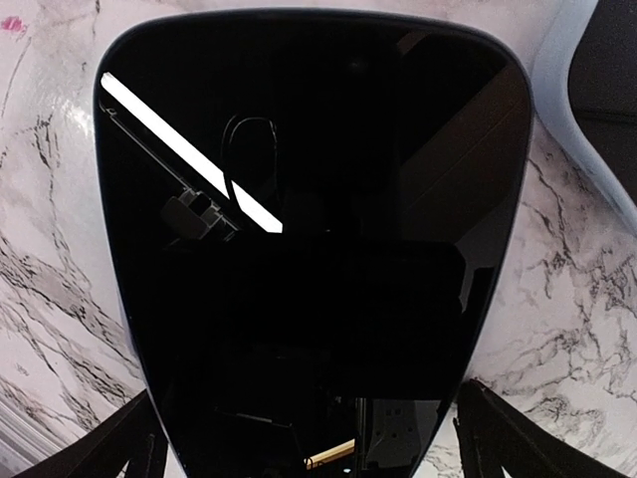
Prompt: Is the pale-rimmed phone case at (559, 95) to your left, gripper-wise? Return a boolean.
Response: False

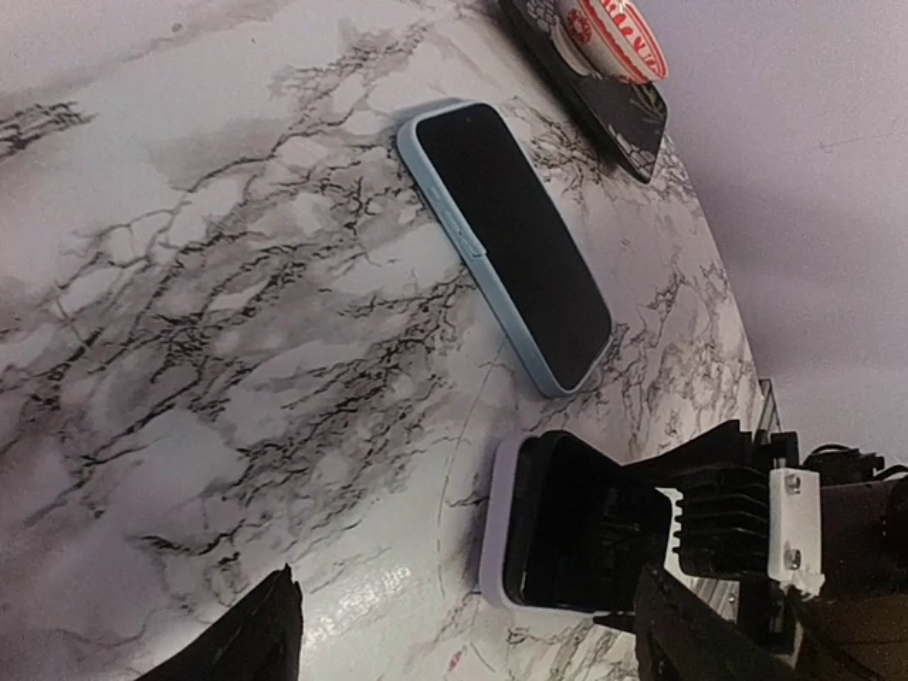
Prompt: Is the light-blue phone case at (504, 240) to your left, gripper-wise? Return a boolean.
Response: False

